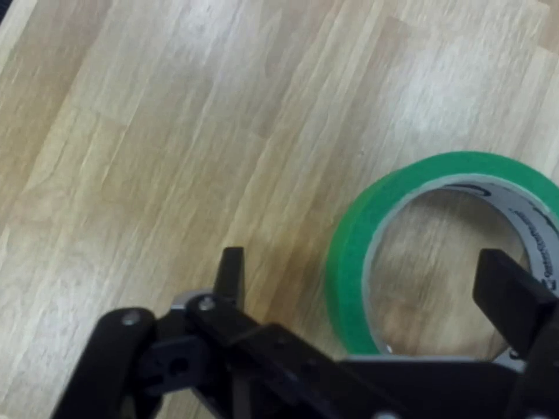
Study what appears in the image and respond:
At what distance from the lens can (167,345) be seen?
0.11 metres

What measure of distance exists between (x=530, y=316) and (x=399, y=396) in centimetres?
6.7

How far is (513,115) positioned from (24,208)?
0.681 ft

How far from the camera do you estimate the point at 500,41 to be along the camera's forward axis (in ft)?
0.62

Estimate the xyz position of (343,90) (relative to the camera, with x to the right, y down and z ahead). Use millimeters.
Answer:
(27, -51, 182)

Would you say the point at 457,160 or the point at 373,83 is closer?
the point at 457,160

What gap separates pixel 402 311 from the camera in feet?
0.58

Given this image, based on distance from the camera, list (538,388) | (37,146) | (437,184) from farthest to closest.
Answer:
(37,146)
(437,184)
(538,388)

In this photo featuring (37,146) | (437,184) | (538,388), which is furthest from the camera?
(37,146)

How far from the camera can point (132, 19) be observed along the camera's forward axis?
0.582ft

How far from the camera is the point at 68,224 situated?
0.17 meters

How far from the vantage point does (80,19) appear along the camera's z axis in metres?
0.18

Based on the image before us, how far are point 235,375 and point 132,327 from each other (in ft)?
0.09

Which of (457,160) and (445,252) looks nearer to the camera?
(457,160)

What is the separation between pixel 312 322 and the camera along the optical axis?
0.575 ft

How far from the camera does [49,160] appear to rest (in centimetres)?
17.1

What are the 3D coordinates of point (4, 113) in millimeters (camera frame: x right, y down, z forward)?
(-109, -38, 171)

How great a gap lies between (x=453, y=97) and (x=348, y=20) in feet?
0.18

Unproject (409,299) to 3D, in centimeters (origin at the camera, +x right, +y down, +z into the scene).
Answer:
(5.4, 3.8, 17.8)

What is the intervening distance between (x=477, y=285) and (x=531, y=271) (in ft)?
0.11

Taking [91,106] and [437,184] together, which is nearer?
[437,184]

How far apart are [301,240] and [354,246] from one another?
0.111 feet

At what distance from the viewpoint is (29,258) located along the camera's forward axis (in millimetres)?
169
